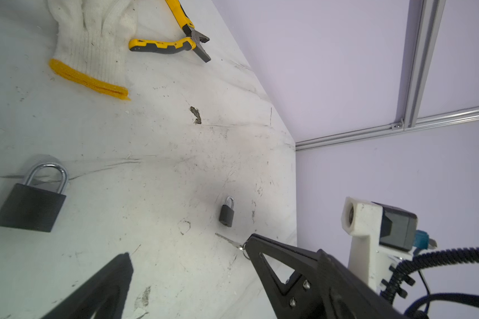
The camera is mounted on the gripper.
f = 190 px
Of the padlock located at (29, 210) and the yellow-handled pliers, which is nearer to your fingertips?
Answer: The padlock.
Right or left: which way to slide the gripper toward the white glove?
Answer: Left.
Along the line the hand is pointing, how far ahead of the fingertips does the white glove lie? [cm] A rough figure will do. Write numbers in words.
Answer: Seventeen centimetres.
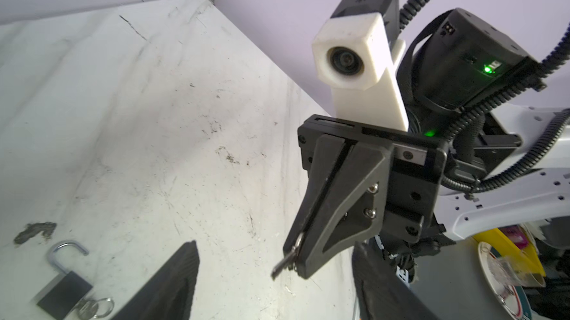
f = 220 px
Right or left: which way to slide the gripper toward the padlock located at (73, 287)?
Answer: Left.
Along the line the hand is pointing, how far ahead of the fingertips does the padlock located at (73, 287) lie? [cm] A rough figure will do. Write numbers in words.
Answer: Eight centimetres.
